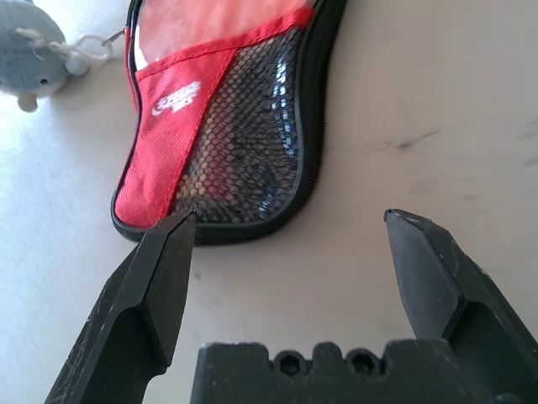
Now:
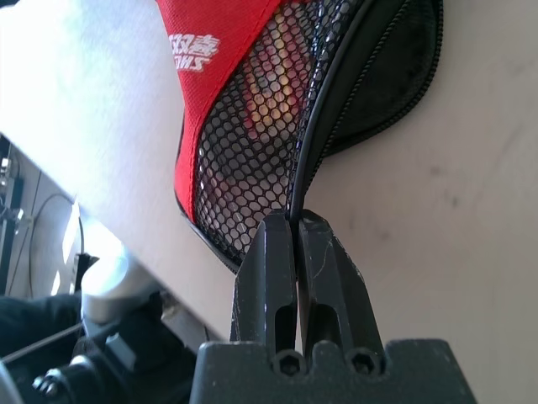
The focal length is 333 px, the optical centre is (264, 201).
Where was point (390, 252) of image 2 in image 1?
out of view
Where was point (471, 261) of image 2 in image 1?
out of view
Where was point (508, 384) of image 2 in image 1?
out of view
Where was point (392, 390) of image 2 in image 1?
on the gripper
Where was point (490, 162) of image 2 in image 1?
out of view
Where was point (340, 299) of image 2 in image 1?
on the gripper
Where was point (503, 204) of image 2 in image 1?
out of view
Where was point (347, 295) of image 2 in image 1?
on the gripper
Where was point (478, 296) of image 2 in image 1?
out of view
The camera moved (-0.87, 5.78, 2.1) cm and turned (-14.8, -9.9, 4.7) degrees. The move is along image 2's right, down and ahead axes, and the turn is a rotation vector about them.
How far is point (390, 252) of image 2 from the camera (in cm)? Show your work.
Match in image 1: out of view, so can't triangulate
Depth by eye ≈ 12.0 cm
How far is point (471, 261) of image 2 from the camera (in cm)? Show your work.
Match in image 1: out of view, so can't triangulate
Depth by eye ≈ 10.4 cm
